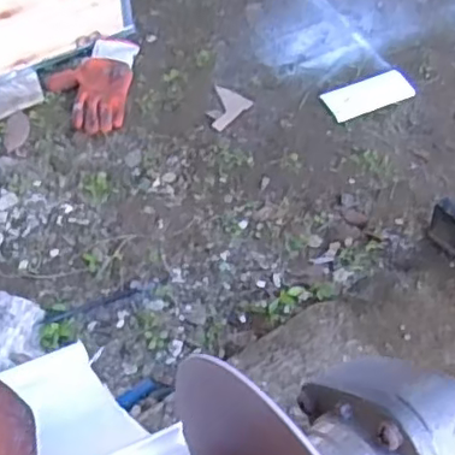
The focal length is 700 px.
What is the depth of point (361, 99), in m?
1.291
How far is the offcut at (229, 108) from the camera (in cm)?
128.7
